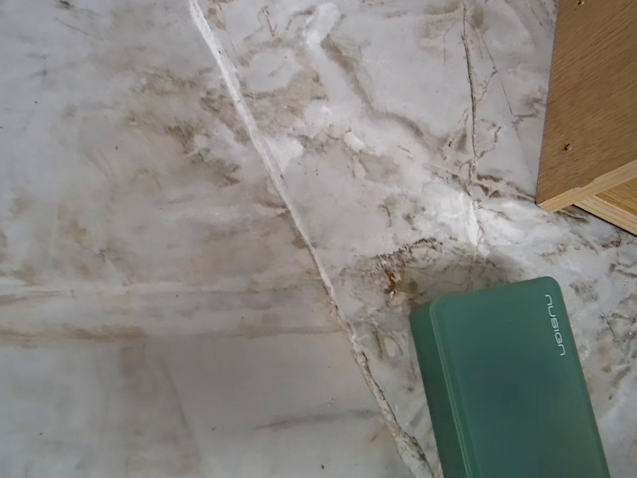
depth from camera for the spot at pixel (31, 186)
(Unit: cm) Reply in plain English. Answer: The range from the camera to the spot at pixel (31, 186) is 15.8 centimetres.
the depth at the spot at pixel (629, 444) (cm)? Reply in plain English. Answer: The spot at pixel (629, 444) appears at a camera distance of 23.3 centimetres.
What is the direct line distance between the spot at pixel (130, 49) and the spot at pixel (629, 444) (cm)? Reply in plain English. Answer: From the spot at pixel (130, 49) to the spot at pixel (629, 444) it is 31.4 centimetres.
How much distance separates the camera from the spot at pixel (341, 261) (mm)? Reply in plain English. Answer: The spot at pixel (341, 261) is at a depth of 199 millimetres.
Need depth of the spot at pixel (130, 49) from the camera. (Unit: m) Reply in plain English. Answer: From the viewpoint of this photo, the spot at pixel (130, 49) is 0.189 metres away.
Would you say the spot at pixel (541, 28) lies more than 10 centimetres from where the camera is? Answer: Yes.
